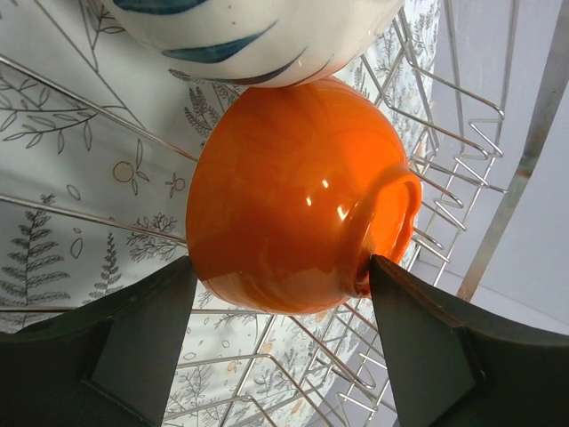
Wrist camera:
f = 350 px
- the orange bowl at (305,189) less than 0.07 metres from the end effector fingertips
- Yes.
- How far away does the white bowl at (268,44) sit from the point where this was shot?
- 0.080 metres.
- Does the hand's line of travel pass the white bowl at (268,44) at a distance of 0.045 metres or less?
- No.
